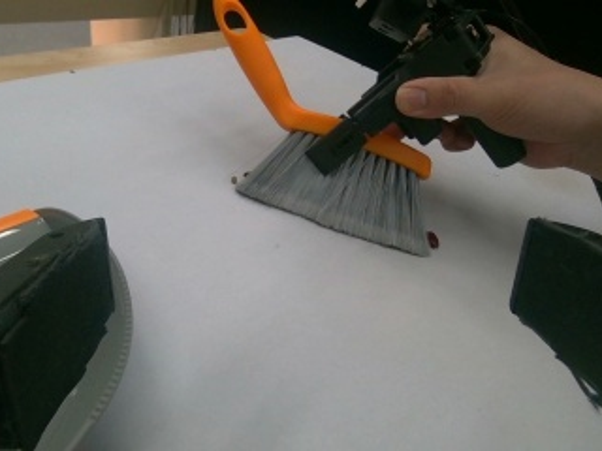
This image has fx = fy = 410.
**which is nearer, the surface at (162, 124) or the surface at (202, 314)
[a] the surface at (162, 124)
[b] the surface at (202, 314)**
b

**Let me check the distance from the surface at (162, 124) to the surface at (493, 326).
[a] 298 millimetres
[b] 643 millimetres**
a

**Say how far the surface at (540, 72) is from the surface at (140, 243).
[a] 395 millimetres
[b] 266 millimetres
[c] 874 millimetres
[d] 588 millimetres**
b

**I want the one farther from the camera, the surface at (277, 89) or the surface at (140, 243).
[a] the surface at (277, 89)
[b] the surface at (140, 243)**
a

**Need depth of the surface at (493, 326) from the camera.
[a] 264 millimetres
[b] 462 millimetres
[c] 87 millimetres
[d] 151 millimetres**
a

**How much distance separates the camera from the surface at (232, 419)?
[a] 659 millimetres
[b] 174 millimetres
[c] 339 millimetres
[d] 1283 millimetres**
b

**What's the distance from my viewpoint to the surface at (540, 72)?
[a] 262 millimetres
[b] 175 millimetres
[c] 78 millimetres
[d] 117 millimetres**
a

**Can you estimate how far the surface at (277, 89) is from the surface at (232, 419)?
[a] 56 millimetres
[b] 110 millimetres
[c] 217 millimetres
[d] 427 millimetres**
c

